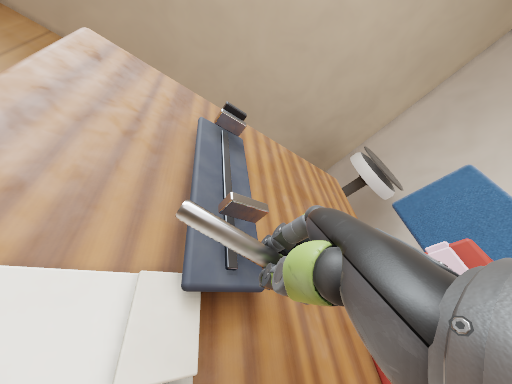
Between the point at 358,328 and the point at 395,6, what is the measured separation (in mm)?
2172

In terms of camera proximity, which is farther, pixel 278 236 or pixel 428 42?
pixel 428 42

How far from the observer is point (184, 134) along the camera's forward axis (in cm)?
34.2

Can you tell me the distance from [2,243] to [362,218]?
241.7 centimetres

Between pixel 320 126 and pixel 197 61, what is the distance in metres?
1.367

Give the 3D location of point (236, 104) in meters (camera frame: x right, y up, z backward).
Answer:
(-0.185, 0.829, -1.793)

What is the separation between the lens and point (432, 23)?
150.1 cm

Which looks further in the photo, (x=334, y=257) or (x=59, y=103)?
(x=59, y=103)

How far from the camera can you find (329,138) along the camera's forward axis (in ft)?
7.418

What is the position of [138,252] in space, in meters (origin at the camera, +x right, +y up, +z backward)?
(-0.119, -0.061, -0.191)

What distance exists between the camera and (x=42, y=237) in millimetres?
155

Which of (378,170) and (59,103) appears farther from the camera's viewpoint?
(378,170)

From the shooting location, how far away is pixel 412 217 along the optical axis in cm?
110.5

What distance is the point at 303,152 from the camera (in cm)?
237.9

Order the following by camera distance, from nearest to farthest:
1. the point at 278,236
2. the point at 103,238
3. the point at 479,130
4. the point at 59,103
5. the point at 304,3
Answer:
the point at 278,236
the point at 103,238
the point at 59,103
the point at 304,3
the point at 479,130

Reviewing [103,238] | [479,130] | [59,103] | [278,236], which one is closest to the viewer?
[278,236]

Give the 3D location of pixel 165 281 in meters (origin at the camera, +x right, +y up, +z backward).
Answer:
(-0.086, -0.085, -0.180)

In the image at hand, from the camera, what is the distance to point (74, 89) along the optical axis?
0.831 feet

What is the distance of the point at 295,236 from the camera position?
14.8 centimetres

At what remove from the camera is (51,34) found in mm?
1233

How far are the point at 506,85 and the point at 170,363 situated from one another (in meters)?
2.703

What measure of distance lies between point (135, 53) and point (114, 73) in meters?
1.505

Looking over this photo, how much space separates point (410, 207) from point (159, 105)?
1.370 meters
